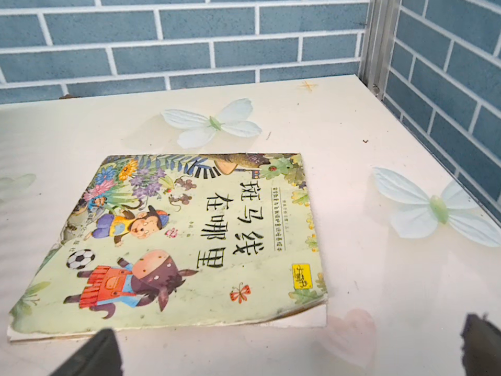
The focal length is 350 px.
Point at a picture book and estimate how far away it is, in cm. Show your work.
Position in the image: (187, 245)
Edge pixels: (51, 249), (313, 229)
Size in the image = √((313 - 51)² + (249 - 229)²) = 263 px
True size ≈ 18.8 cm
Depth = focal length × true size / size in the image = 350 × 18.8 / 263 = 25.0 cm
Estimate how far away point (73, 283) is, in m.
0.226
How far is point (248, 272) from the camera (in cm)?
23.7
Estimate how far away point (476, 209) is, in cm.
30.6
